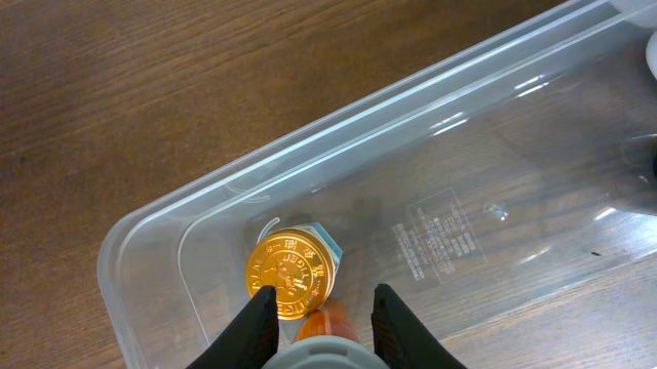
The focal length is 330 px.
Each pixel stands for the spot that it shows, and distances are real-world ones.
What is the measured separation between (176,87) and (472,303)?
0.228m

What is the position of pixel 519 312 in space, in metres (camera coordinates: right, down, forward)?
(0.109, 0.073, 0.189)

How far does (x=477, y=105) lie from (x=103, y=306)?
0.267m

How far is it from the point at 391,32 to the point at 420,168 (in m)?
0.087

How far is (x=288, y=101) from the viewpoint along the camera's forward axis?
0.686 ft

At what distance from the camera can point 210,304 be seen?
206mm

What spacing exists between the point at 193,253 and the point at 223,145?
0.234ft

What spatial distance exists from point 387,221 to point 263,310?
130 mm

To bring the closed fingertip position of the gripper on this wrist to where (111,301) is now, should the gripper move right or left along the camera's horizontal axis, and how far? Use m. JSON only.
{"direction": "left", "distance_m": 0.071}

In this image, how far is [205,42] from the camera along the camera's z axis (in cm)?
21.7

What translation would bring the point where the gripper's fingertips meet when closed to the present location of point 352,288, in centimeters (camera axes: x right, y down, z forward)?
(1.5, 2.8, 10.2)

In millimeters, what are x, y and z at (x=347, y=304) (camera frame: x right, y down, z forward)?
(11, 71, 197)

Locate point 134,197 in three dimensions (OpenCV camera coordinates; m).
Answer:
(-0.127, 0.008, 0.216)

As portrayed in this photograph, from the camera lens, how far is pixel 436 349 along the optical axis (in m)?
0.061

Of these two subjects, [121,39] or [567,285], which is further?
[121,39]

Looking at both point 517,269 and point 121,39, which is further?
point 121,39

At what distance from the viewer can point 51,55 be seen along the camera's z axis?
228mm

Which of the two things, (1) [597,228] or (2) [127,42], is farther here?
(2) [127,42]

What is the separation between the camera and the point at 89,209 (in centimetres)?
21.8

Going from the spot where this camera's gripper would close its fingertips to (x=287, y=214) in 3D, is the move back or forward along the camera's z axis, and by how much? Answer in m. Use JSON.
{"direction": "forward", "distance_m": 0.108}

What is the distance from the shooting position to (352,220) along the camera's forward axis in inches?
7.86

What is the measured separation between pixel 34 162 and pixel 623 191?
0.370 metres

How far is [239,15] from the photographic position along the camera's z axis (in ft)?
0.708

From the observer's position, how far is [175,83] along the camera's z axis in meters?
0.218

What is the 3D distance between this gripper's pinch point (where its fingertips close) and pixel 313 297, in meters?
0.046
